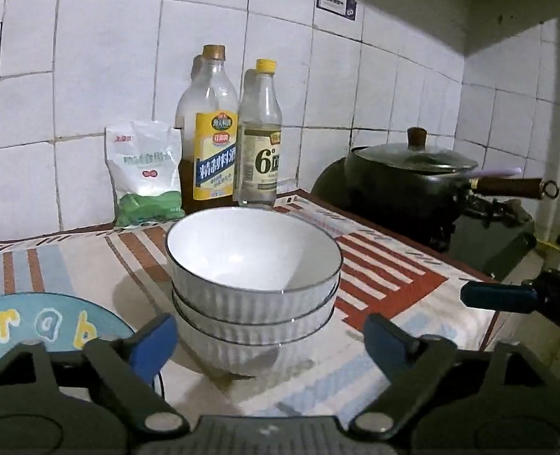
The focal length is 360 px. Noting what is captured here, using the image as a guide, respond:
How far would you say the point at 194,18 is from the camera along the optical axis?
470 millimetres

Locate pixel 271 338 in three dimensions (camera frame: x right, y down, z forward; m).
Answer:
(-0.005, 0.065, 0.205)

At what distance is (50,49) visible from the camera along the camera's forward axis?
13.99 inches

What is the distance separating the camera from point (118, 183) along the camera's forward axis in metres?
0.475

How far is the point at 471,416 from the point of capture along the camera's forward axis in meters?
0.056

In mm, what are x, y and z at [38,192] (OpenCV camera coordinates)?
(-334, -50, 414)

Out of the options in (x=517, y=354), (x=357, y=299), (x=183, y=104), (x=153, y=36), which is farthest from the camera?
(x=183, y=104)

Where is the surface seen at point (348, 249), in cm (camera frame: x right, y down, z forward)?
(9.6, 3.0, 49.3)

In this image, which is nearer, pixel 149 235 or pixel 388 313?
pixel 388 313

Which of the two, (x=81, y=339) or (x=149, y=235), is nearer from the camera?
(x=81, y=339)

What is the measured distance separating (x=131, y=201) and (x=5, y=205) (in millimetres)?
188

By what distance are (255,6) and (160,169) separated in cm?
32.2

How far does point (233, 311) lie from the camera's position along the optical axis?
19.6 cm

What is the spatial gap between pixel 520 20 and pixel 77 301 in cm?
137.8

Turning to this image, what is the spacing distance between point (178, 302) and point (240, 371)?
0.196 ft

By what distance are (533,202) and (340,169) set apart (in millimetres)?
751

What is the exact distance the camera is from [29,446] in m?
0.041

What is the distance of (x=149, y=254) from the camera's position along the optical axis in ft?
1.354

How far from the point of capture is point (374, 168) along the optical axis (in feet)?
2.011

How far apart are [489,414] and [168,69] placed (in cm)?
54.4

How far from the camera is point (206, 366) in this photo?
25.8cm

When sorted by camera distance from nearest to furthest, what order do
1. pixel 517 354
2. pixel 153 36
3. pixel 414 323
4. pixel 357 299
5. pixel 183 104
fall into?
pixel 517 354 → pixel 414 323 → pixel 357 299 → pixel 153 36 → pixel 183 104

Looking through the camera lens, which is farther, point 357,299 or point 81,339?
point 357,299
